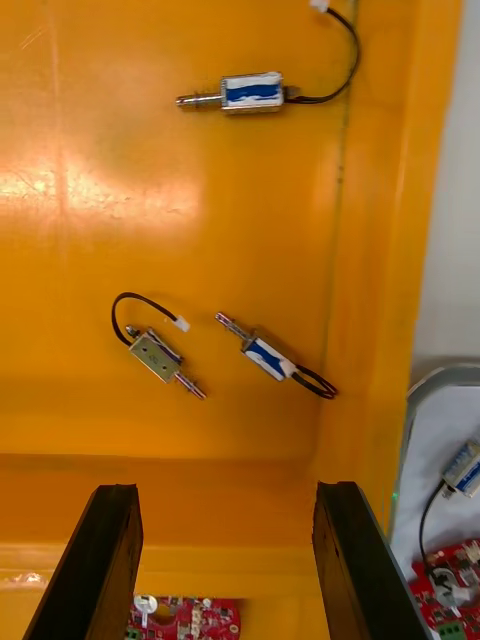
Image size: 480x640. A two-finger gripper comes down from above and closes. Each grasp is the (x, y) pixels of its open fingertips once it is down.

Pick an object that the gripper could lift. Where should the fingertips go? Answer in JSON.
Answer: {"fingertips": [[235, 58], [241, 138]]}

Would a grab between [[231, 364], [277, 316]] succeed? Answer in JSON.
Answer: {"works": true}

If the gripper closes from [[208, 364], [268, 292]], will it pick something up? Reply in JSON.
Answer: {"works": true}

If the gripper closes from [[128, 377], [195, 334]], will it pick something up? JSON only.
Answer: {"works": true}

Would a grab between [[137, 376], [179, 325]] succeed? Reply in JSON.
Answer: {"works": true}

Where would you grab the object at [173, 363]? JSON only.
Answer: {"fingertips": [[140, 374], [182, 333]]}

